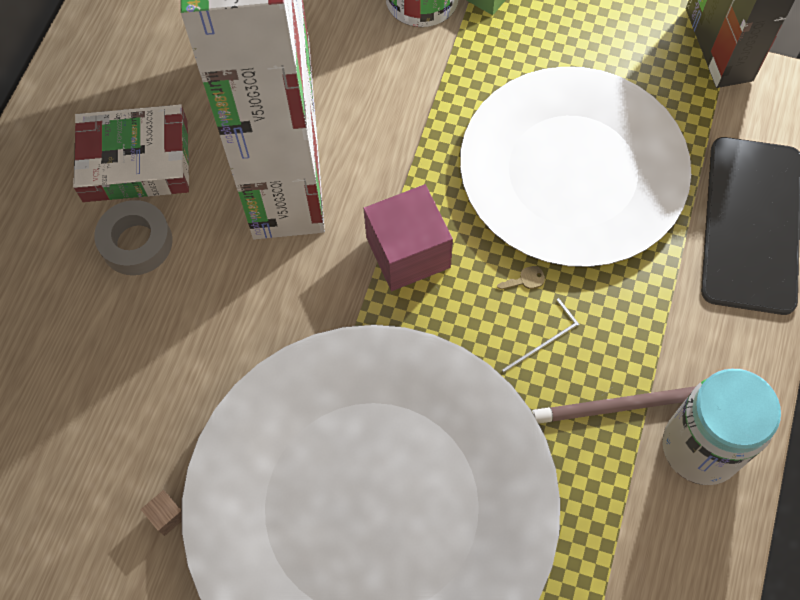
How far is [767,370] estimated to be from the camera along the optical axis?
801 mm

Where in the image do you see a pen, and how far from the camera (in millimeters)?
[612, 405], 778 millimeters

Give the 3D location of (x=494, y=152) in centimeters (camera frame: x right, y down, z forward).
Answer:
(7.9, -12.3, 86.7)

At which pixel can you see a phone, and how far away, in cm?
[752, 226], 84.1 cm

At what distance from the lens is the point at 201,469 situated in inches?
29.70

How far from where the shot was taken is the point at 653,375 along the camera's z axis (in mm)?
798

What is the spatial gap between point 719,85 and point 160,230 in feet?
1.606

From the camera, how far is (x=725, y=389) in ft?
2.266

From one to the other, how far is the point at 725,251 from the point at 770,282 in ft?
0.138

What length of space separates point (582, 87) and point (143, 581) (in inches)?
20.94

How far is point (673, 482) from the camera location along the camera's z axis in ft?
2.519

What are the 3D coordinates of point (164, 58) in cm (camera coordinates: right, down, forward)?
(-21.0, -21.5, 92.4)

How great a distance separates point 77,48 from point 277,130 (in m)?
0.322

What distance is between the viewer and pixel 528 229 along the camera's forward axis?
83.6 cm

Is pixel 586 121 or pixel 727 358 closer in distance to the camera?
pixel 727 358

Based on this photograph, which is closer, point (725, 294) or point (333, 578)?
point (333, 578)

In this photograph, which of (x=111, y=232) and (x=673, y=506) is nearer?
(x=673, y=506)

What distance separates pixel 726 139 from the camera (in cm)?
87.4

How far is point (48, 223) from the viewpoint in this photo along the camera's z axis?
2.823ft
